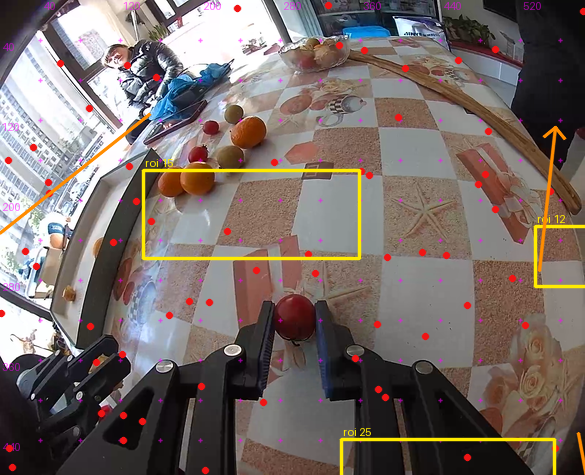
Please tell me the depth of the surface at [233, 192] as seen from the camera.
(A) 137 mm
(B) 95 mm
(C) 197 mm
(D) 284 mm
(C)
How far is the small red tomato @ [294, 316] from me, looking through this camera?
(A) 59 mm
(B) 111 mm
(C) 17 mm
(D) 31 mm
(B)
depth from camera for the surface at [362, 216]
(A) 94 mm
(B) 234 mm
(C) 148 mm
(C)
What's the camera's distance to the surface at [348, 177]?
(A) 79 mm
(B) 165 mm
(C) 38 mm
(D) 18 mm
(B)
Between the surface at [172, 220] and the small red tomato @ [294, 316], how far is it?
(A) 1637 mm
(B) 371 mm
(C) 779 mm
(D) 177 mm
(D)
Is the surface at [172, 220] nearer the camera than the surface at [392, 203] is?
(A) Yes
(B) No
(B)
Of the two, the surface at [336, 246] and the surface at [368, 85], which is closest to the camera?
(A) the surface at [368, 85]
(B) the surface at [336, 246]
(B)
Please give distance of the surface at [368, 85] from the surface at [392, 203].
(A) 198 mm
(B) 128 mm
(A)
